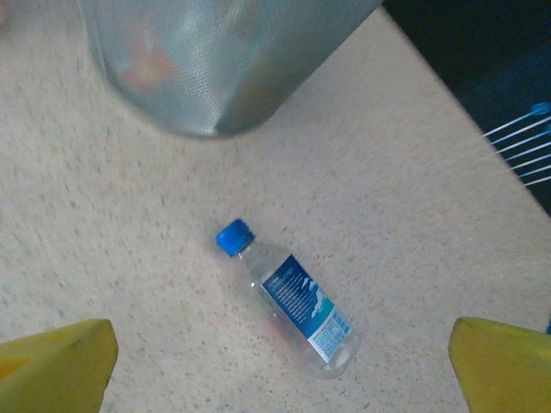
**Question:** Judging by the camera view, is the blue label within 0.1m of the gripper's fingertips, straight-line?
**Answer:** no

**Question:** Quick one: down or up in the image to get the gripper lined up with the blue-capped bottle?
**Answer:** down

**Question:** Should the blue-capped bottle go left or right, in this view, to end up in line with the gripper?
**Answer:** left

